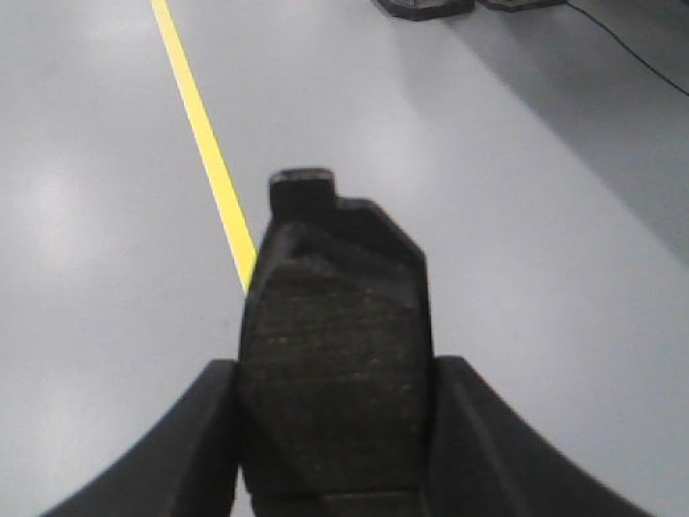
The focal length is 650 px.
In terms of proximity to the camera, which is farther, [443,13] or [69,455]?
[443,13]

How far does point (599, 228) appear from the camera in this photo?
1.690 metres

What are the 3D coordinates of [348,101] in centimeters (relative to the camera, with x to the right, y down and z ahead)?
(1.2, -51.0, 209.9)

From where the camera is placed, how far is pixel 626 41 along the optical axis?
2.415 m

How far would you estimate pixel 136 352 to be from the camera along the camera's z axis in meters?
1.371

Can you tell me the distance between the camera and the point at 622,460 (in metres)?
1.233

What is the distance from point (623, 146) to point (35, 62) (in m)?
1.943

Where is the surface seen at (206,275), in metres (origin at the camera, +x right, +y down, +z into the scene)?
(-0.323, 0.040, 1.529)

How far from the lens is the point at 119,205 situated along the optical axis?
1.703m

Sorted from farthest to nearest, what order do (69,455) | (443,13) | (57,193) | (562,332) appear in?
(443,13)
(57,193)
(562,332)
(69,455)

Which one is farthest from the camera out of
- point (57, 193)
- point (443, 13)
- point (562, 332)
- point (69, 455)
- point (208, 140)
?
point (443, 13)

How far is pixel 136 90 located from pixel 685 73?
1.855 m

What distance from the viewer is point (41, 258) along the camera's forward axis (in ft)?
5.135

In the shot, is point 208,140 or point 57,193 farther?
point 208,140

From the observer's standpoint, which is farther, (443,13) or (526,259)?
(443,13)

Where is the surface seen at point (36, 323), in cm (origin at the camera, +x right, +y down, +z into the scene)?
(-67.0, 14.1, 142.5)

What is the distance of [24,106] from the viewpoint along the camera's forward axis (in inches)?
80.06

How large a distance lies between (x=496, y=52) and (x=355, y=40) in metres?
0.517

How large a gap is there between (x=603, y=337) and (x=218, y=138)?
3.900 ft

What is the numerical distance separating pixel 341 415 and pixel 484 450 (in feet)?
0.091

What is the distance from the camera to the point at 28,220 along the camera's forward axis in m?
1.659

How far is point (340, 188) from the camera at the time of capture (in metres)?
1.704

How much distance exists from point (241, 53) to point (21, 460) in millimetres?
1579
